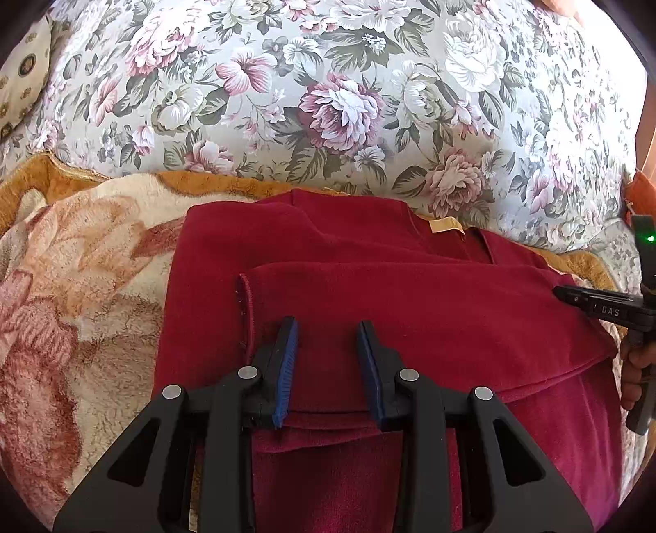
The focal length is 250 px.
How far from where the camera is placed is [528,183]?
252 millimetres

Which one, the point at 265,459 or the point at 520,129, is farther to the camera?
the point at 520,129

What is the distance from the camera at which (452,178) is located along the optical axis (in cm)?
25.2

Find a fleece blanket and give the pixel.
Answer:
(82, 287)

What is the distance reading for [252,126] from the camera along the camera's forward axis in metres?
0.22

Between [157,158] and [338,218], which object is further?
[157,158]

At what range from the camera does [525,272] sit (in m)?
0.20

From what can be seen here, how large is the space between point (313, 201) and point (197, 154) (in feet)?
0.48

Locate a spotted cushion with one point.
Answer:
(20,74)

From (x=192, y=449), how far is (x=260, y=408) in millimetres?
27

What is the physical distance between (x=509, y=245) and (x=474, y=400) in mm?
264

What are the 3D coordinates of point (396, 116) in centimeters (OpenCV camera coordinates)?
(7.3, -15.6, 21.8)

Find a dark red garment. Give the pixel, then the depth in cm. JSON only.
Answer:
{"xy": [410, 312], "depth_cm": 13.1}

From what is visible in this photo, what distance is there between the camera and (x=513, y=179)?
25.1cm

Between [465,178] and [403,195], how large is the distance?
0.08 metres

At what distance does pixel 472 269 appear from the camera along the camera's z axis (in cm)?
17.3

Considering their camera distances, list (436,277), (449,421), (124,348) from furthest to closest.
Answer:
(436,277)
(124,348)
(449,421)

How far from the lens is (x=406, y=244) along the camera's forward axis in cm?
19.9

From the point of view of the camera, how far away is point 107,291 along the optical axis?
0.376ft

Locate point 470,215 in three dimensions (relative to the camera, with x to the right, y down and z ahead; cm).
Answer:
(18.4, -6.7, 27.8)
